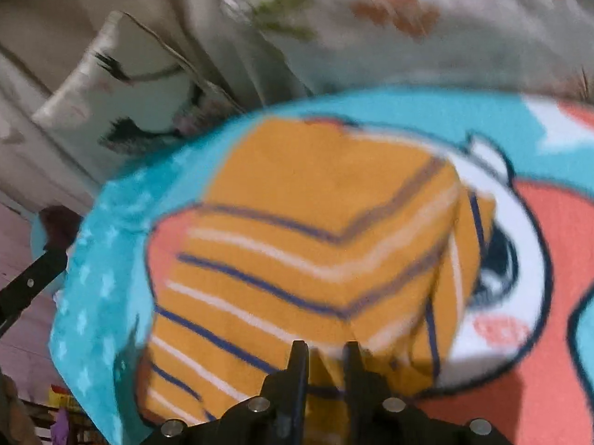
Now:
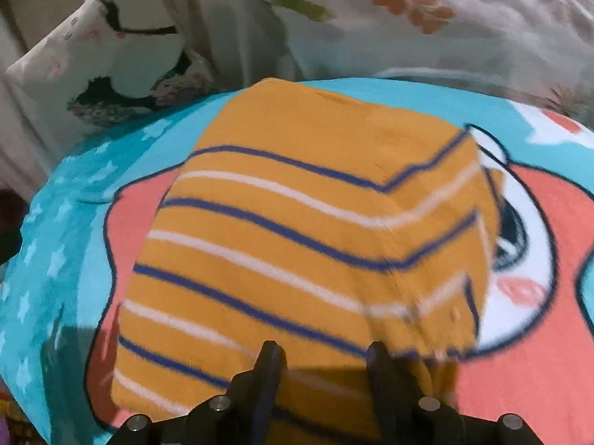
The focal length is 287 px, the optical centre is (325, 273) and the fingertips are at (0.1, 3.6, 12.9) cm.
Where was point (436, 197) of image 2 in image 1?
[387, 243]
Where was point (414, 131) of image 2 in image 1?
[381, 168]
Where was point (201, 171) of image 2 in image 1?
[202, 230]
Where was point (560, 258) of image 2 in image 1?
[555, 291]
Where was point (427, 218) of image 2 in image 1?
[375, 266]
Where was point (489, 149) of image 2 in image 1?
[489, 162]
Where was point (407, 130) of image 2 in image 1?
[373, 168]
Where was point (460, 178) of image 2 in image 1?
[420, 218]
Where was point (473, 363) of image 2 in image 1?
[431, 401]
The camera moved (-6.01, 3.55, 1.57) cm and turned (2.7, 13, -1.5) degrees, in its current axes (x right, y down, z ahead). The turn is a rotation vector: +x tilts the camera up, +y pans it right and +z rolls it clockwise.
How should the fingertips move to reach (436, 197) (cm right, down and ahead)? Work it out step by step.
In image 1: (387, 243)
Lens distortion: small
With the camera's turn undone = (387, 243) rotated by (-2.7, -13, 1.5) degrees = (321, 258)
Shift in x = 321 − 436 = -115 px
Pixels from centre = 321 − 325 = -4 px
Depth = (focal length × move right − pixels from centre × move ahead) / shift = (287 × (-6.01) − (-4) × 1.57) / (-115) = (-1724.87 − (-6.28)) / (-115) = -1718.59 / (-115) = 14.9 cm
Right of the camera ≈ 6.2 cm
Down from the camera ≈ -4.3 cm
From the fingertips = (right, down, depth) − fingertips = (6.2, -4.3, 14.9) − (0.1, 3.6, 12.9) = (6.1, -7.9, 2.0) cm
Would closing now pinch that exact spot? no
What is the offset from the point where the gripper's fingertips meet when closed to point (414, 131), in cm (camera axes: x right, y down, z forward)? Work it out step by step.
In image 1: (381, 168)
Lens distortion: too large to triangulate
Depth by eye ≈ 16.7 cm
Right of the camera ≈ 5.9 cm
Down from the camera ≈ -9.5 cm
From the fingertips = (right, down, depth) − fingertips = (5.9, -9.5, 16.7) − (0.1, 3.6, 12.9) = (5.8, -13.1, 3.8) cm
Would closing now pinch that exact spot? no
